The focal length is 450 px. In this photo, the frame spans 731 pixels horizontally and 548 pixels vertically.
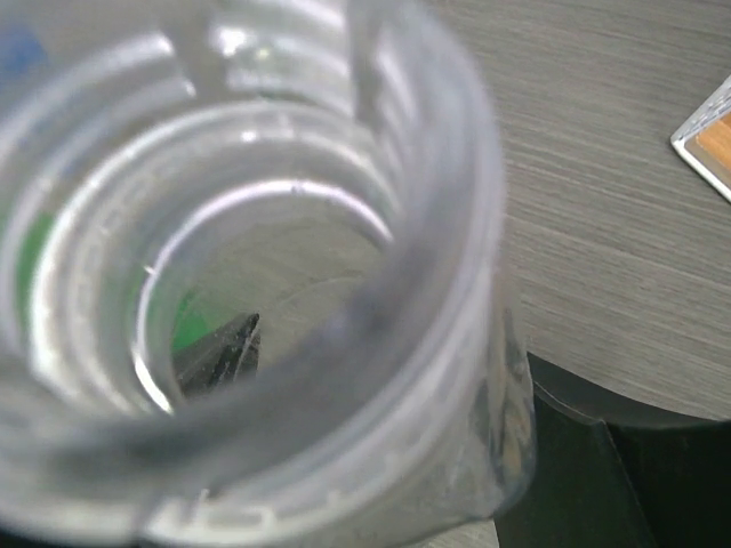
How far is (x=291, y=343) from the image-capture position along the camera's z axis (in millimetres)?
230

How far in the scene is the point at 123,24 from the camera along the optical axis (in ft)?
1.031

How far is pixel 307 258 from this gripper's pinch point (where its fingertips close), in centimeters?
10.1

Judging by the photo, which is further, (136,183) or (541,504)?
(136,183)

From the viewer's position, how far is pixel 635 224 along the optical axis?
0.765ft

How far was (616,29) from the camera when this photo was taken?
10.85 inches

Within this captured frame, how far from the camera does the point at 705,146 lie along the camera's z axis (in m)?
0.231

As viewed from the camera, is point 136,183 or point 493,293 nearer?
point 493,293

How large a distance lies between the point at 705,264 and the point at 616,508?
0.215 m

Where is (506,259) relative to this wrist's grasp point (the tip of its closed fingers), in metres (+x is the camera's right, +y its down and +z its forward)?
(0.075, -0.025, 0.083)

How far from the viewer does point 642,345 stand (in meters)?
0.213

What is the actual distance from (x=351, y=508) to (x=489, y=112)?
9.12 inches

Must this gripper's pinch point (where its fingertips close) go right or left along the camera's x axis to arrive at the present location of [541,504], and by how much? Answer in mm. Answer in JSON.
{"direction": "right", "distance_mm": 34}

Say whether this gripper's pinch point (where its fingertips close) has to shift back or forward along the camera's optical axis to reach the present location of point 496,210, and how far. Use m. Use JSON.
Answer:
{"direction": "forward", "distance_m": 0.093}

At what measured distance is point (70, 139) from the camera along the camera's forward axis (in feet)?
0.935

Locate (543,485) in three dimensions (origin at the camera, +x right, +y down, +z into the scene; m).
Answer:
(0.032, 0.038, 0.080)

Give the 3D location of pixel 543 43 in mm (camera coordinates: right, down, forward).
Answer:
(110, -144, 277)

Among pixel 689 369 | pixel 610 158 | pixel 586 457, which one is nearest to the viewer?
pixel 586 457

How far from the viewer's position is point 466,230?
24.5 centimetres

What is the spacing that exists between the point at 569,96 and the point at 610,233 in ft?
0.293

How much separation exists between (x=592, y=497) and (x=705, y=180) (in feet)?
0.799

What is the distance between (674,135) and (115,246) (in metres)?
0.337

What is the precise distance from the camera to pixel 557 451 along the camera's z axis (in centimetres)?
7.3

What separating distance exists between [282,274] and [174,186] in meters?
0.124

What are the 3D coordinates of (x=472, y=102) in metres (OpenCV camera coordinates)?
(0.063, -0.103, 0.268)

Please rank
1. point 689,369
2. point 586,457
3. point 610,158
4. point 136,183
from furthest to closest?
point 136,183, point 610,158, point 689,369, point 586,457

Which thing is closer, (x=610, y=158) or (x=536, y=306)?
(x=536, y=306)
